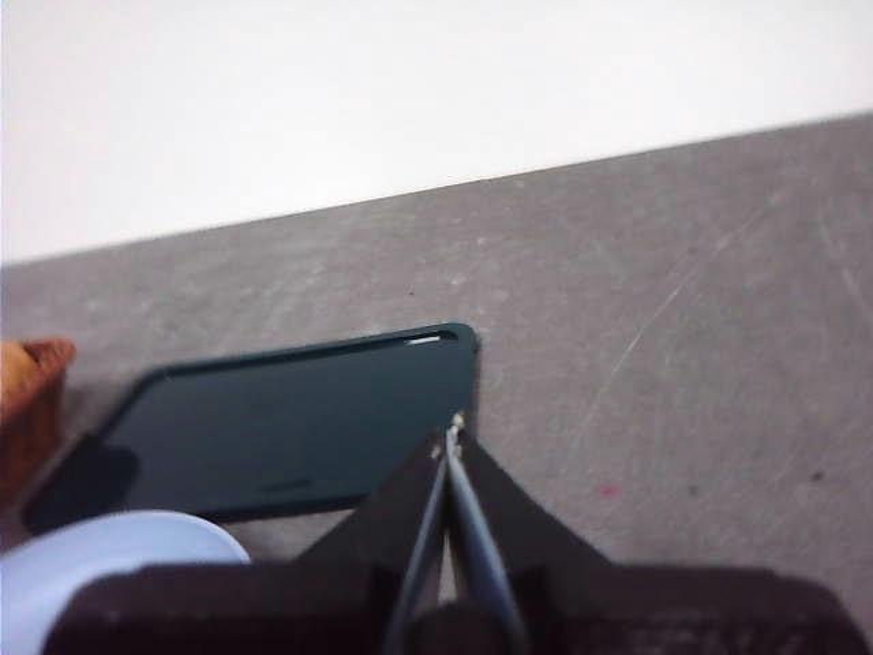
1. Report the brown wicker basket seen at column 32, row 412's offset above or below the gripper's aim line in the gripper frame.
Down by 11.8 centimetres
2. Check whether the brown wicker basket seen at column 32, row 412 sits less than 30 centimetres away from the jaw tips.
No
